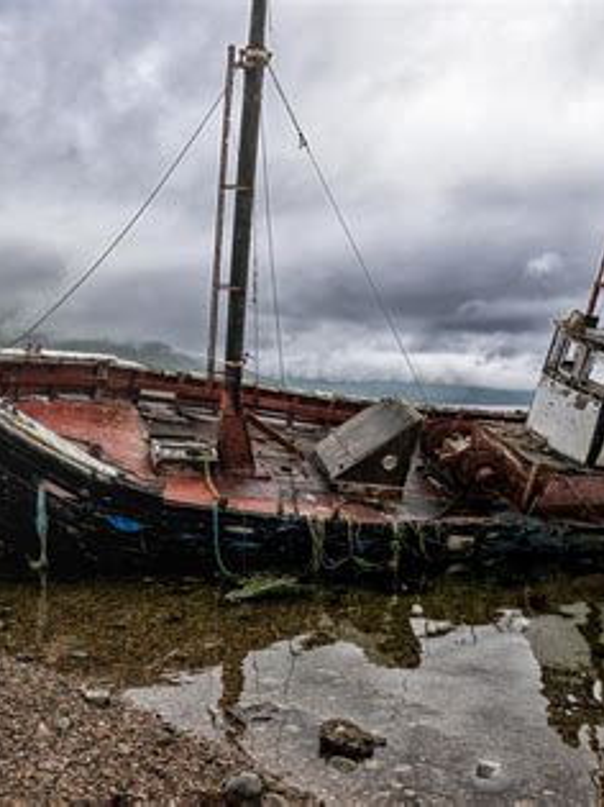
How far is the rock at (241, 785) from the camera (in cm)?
716.0
